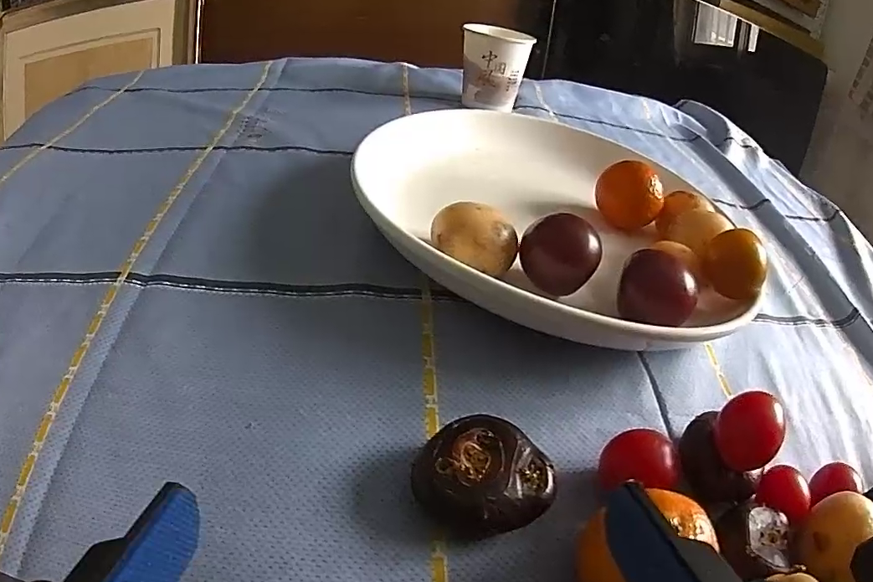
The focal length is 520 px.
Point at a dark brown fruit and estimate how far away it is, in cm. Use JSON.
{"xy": [483, 475], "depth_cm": 16.1}
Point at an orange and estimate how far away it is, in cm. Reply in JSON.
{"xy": [601, 574], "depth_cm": 13.4}
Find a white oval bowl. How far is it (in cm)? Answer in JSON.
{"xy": [408, 172], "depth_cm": 31.6}
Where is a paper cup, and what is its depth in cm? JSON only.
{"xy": [494, 66], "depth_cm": 43.7}
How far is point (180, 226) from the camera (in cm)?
27.9
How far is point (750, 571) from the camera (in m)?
0.141
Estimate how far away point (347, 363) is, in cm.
21.8
